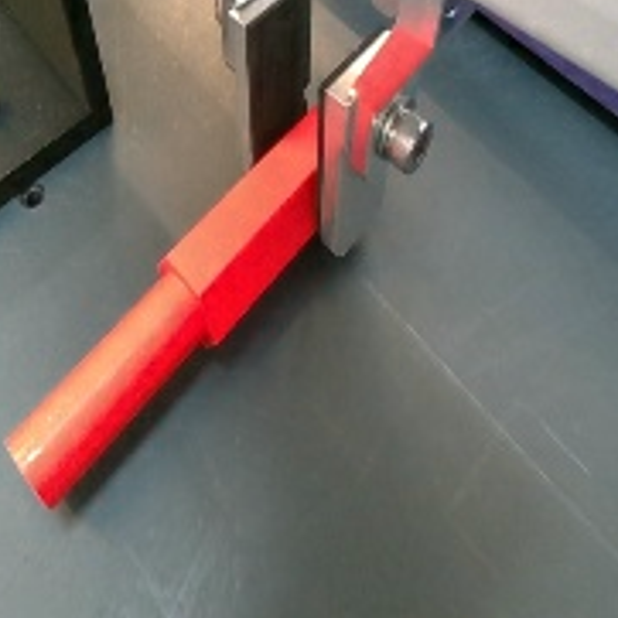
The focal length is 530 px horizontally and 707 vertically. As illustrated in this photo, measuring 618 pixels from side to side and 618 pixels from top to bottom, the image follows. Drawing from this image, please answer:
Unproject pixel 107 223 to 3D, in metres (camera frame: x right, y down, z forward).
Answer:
(-0.058, -0.018, 0.150)

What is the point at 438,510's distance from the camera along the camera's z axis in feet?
0.414

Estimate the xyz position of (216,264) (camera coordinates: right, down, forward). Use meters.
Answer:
(-0.023, -0.008, 0.129)

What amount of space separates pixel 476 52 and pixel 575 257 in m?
0.068

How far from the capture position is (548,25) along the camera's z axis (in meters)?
0.066

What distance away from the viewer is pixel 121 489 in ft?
0.399

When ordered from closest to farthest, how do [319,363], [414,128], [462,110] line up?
[414,128] → [319,363] → [462,110]

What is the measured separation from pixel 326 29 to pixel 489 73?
58 millimetres

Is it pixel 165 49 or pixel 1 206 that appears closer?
pixel 1 206

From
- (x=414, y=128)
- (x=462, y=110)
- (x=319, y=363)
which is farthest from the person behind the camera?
(x=462, y=110)

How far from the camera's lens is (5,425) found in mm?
125

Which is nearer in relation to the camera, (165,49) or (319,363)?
(319,363)

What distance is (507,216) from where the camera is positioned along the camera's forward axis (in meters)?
0.162

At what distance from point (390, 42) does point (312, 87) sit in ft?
0.205

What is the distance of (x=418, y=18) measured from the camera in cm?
11.3

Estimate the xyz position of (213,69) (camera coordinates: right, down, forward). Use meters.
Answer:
(-0.032, -0.061, 0.177)

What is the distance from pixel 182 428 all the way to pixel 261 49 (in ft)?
0.241

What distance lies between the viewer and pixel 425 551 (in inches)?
4.82

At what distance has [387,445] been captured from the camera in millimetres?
131

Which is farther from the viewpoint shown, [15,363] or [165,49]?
[165,49]

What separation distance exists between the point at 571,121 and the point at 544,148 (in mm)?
15

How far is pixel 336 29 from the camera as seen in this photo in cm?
18.9
